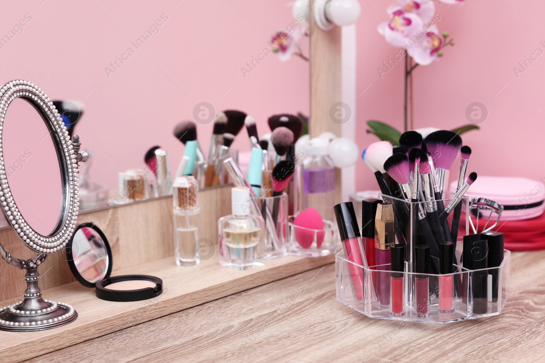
Measured from the camera, the makeup brush at (x=461, y=178) is 887 millimeters away.
Measured from the camera, the face powder compact at (x=100, y=267) is 924 millimeters away.
Measured from the camera, the surface at (x=466, y=46) is 1225 millimeters away.
Measured from the camera, the acrylic makeup organizer at (x=414, y=283) is 846 millimeters away.
Measured from the camera, the lip gloss tube at (x=384, y=250) is 863 millimeters away.
